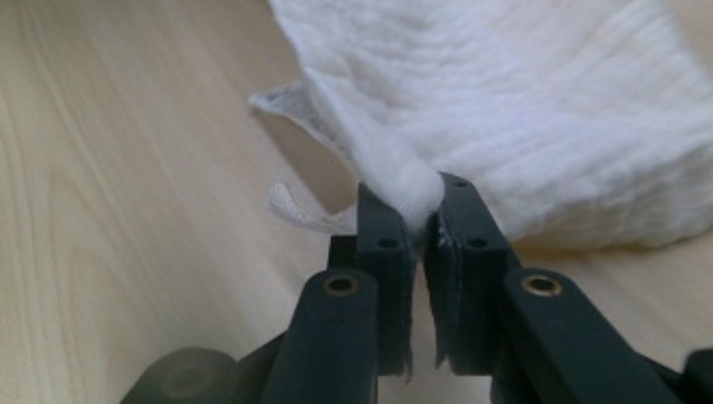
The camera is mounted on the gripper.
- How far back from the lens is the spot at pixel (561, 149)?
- 115 mm
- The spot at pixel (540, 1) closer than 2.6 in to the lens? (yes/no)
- no
